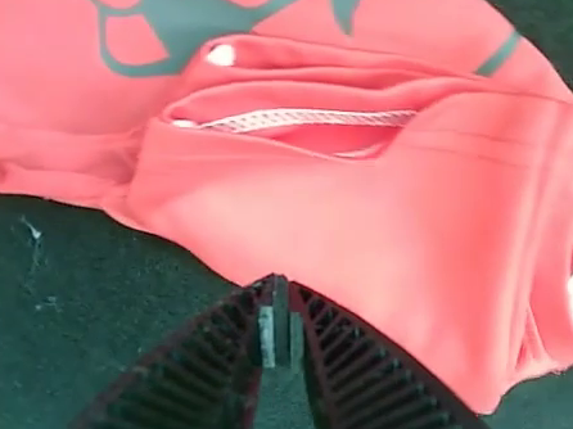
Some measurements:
Depth reading at pixel (179, 302)? Answer: 21.4 cm
Tell me the distance from the viewpoint to pixel (108, 68). Answer: 18.4 cm
From the camera's point of view, which is nearer: pixel (252, 254) or pixel (342, 357)? Answer: Pixel (342, 357)
Do you think pixel (282, 299) or pixel (18, 49) is closer to the camera? Answer: Pixel (282, 299)
